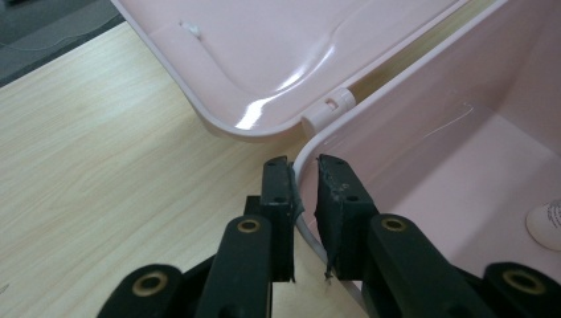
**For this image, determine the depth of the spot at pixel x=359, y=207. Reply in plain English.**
The distance from the camera to the spot at pixel x=359, y=207 is 0.075 meters.

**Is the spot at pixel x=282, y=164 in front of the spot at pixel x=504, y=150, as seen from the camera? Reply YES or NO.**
YES.

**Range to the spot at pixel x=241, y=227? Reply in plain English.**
The range from the camera to the spot at pixel x=241, y=227 is 0.070 meters.

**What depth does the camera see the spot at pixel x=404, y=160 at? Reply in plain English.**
The spot at pixel x=404, y=160 appears at a camera distance of 0.223 meters.

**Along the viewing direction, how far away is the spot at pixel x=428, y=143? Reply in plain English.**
The range from the camera to the spot at pixel x=428, y=143 is 0.228 meters.

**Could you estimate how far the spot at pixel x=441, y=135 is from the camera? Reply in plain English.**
Measured from the camera, the spot at pixel x=441, y=135 is 0.230 meters away.

